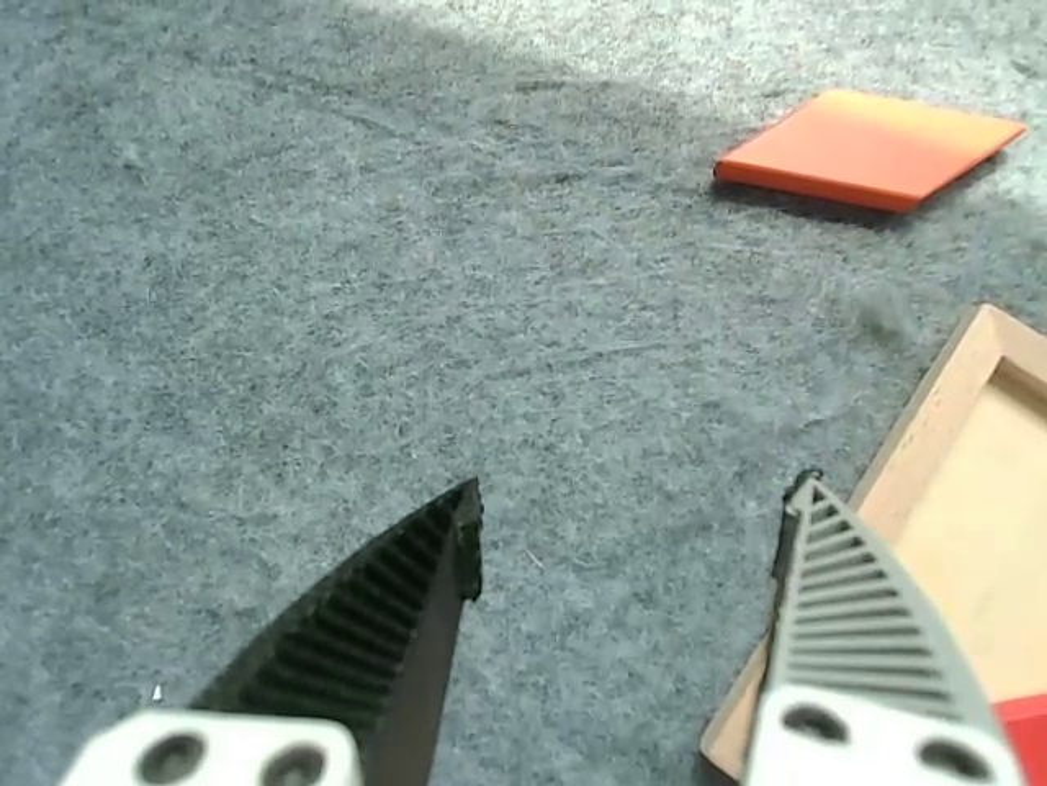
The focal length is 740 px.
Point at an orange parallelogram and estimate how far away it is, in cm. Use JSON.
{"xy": [859, 148], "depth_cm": 17.7}
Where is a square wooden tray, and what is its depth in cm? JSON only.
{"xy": [954, 487], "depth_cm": 16.9}
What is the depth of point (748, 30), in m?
0.193
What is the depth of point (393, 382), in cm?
17.9
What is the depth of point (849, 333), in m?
0.179
